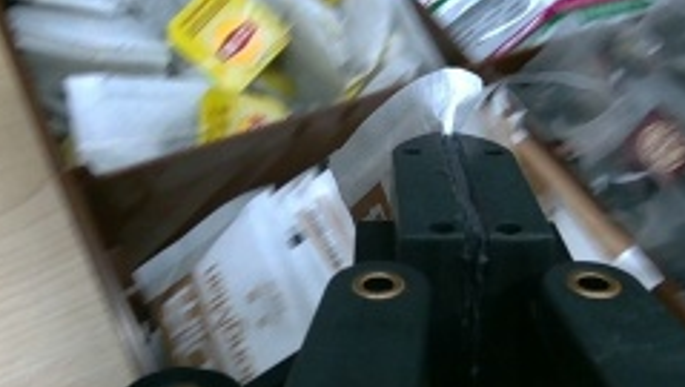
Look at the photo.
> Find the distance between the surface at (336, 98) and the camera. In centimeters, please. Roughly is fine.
20 centimeters
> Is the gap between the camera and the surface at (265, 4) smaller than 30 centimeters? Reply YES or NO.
YES
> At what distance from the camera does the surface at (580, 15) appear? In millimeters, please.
234 millimeters
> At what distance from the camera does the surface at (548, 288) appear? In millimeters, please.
76 millimeters
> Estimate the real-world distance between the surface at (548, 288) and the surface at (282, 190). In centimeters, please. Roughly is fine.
11 centimeters
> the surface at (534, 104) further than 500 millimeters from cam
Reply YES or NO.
NO
